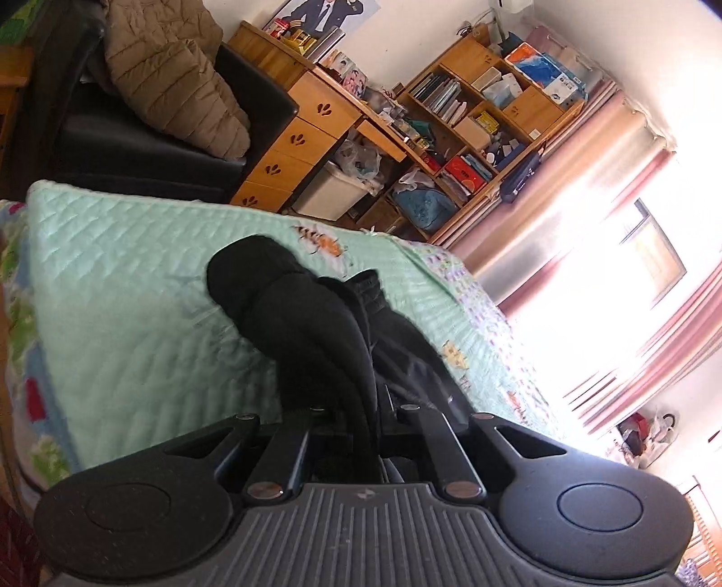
**Need depth of the point at (544, 236) from the camera.
Options: 126 centimetres | 214 centimetres**
214 centimetres

**Which of the two, the point at (234, 139) or the black armchair at (135, 149), is further from the camera?
Options: the black armchair at (135, 149) | the point at (234, 139)**
the point at (234, 139)

**depth of the tan padded jacket at (176, 77)
Options: 30 centimetres | 52 centimetres | 90 centimetres**
52 centimetres

**quick check: the point at (359, 98) or the point at (404, 374) closer to cam?
Options: the point at (359, 98) | the point at (404, 374)**
the point at (404, 374)

**How far into the scene is the point at (535, 92), counting from the camera?
Options: 289 centimetres | 486 centimetres | 172 centimetres**
172 centimetres

**What's the z-distance of the point at (623, 152) from the camera?
Options: 815 centimetres | 381 centimetres | 178 centimetres | 1745 centimetres**
178 centimetres

